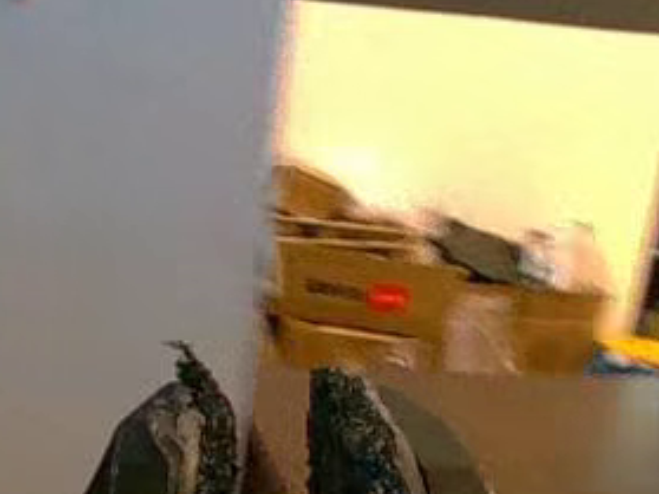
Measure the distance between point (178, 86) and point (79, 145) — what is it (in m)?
0.07

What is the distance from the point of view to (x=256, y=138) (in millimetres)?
558

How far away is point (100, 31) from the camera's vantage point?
52.4cm

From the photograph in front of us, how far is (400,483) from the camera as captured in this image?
3.41 inches

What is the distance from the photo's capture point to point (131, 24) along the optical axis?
52.8cm

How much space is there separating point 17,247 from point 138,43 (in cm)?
13.7

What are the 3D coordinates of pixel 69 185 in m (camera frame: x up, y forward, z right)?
(0.036, 0.536, -0.151)

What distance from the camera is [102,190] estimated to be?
1.777 ft

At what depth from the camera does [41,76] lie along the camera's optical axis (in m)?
0.52

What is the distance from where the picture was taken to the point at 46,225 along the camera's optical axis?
538 millimetres

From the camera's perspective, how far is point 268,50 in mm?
548

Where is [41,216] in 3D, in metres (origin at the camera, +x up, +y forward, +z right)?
(0.018, 0.536, -0.168)

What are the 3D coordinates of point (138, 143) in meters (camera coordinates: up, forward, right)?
(0.060, 0.541, -0.111)

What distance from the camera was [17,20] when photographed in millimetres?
513
